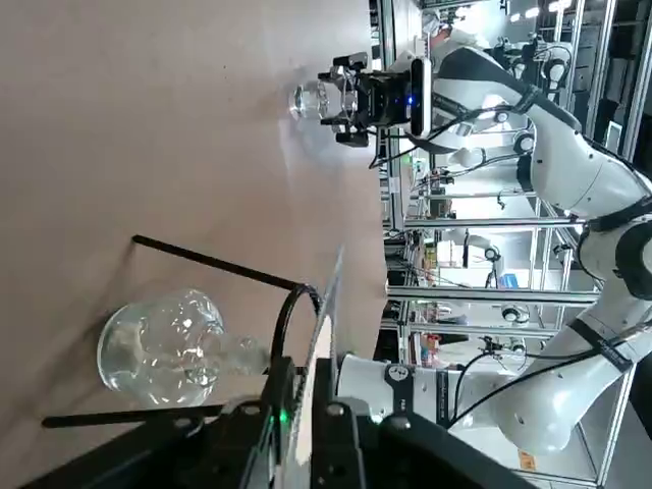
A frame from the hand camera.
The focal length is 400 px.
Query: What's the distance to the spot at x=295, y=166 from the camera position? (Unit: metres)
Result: Close to 0.563 metres.
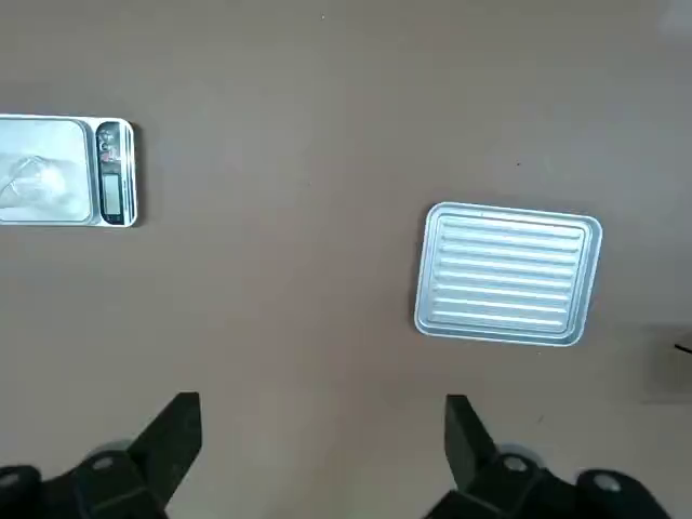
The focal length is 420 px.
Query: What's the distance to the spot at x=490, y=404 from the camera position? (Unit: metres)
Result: Close to 0.659 metres.
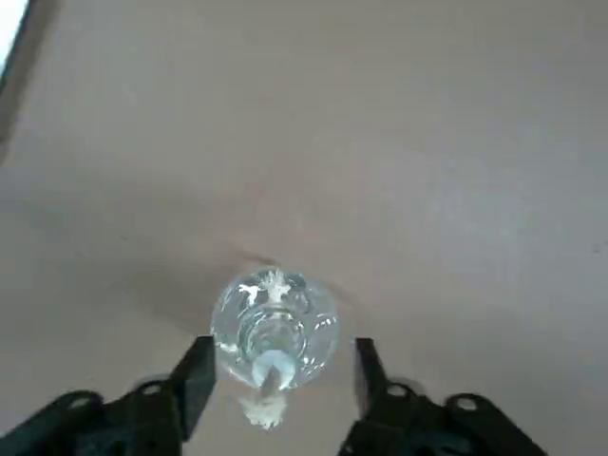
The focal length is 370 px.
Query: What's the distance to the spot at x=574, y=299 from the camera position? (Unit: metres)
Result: Close to 0.282 metres.
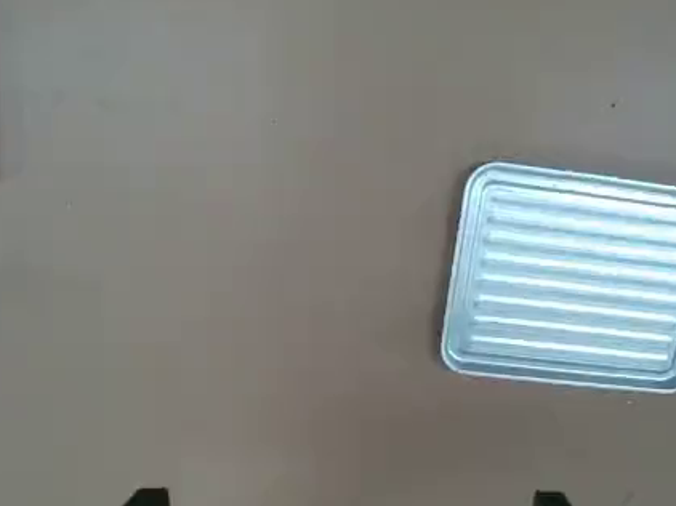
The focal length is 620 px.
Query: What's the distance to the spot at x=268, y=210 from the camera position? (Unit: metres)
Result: Close to 0.563 metres.
